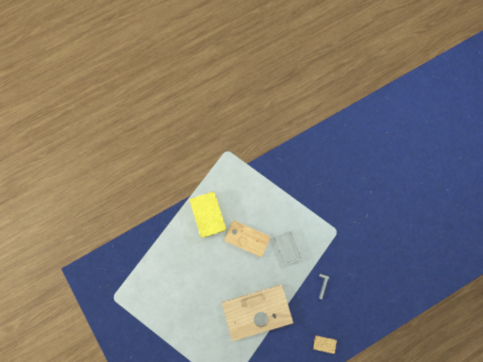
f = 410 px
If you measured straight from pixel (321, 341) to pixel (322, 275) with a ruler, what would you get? 0.17 meters
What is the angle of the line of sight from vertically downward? 10 degrees
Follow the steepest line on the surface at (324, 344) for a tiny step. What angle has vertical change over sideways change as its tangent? 1 degree
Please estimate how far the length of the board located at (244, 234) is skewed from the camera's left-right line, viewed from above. 24 degrees
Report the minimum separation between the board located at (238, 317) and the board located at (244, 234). 0.08 meters
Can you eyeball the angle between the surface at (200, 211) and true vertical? 90 degrees
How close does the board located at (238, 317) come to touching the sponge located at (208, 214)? 0.17 meters
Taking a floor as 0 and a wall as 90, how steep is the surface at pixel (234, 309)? 0 degrees
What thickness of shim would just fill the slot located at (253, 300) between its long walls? 0.02 meters
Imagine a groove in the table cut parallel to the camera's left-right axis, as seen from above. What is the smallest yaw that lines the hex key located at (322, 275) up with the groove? 72 degrees
